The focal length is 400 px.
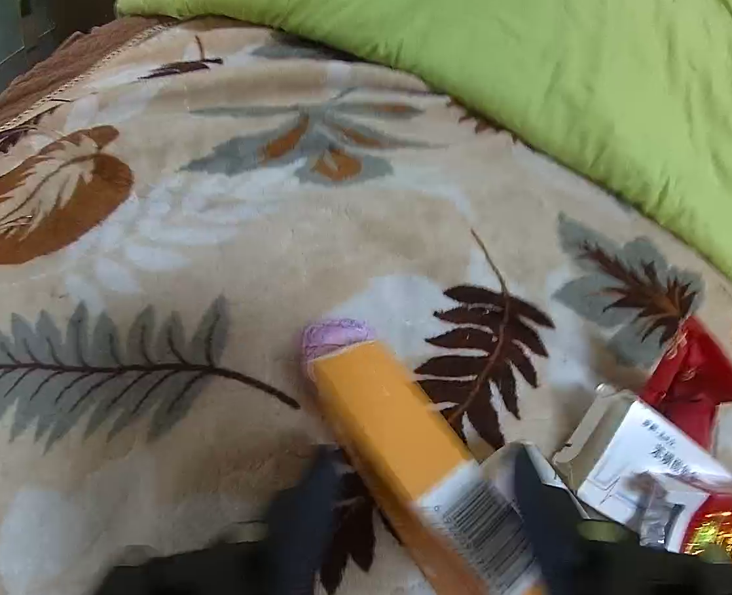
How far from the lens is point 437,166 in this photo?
0.248m

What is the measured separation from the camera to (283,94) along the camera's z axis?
0.266 meters

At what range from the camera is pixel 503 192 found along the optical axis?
253 mm

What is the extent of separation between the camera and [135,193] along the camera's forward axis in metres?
0.200

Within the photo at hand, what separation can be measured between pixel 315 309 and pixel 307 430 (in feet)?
0.156

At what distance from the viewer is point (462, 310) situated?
18.8 centimetres

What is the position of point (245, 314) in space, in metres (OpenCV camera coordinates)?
(-0.048, 0.006, 0.155)

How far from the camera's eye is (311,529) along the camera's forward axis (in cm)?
8.3

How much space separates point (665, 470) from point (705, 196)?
294 millimetres

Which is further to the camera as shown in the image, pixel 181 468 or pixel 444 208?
pixel 444 208

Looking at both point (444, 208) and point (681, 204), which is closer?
point (444, 208)

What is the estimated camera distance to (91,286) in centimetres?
16.6

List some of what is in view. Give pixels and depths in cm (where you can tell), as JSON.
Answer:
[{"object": "open white carton", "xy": [642, 450], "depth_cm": 13.4}, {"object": "orange box", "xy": [419, 471], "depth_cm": 9.7}, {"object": "pink crumpled wad", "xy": [337, 336]}, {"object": "red-gold pack", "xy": [727, 523], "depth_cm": 10.1}, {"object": "leaf-print blanket", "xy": [164, 228], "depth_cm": 19.0}, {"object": "red wrapper", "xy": [697, 372], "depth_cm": 14.5}]

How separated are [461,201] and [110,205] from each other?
0.672 feet

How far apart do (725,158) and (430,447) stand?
442 millimetres

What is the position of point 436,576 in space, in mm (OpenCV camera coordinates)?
(21, 92, 109)

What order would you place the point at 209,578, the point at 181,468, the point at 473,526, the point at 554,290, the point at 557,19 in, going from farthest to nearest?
the point at 557,19 > the point at 554,290 > the point at 181,468 > the point at 473,526 > the point at 209,578

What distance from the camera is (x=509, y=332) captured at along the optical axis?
0.189 meters
